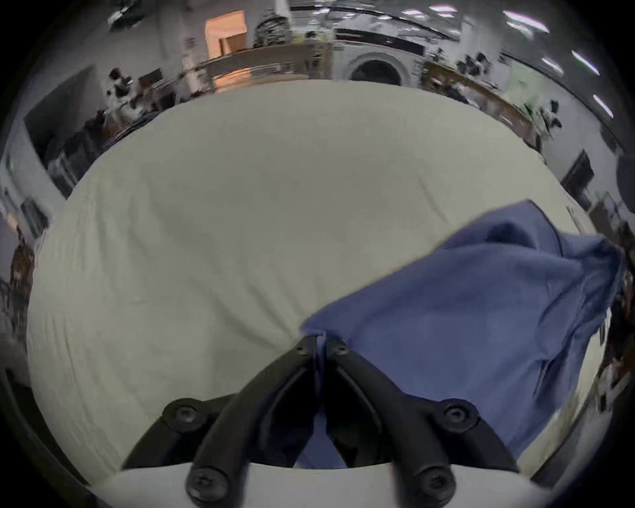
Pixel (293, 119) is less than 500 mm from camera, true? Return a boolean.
True

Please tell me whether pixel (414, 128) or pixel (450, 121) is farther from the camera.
Pixel (450, 121).

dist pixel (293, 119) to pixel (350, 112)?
About 106 mm.

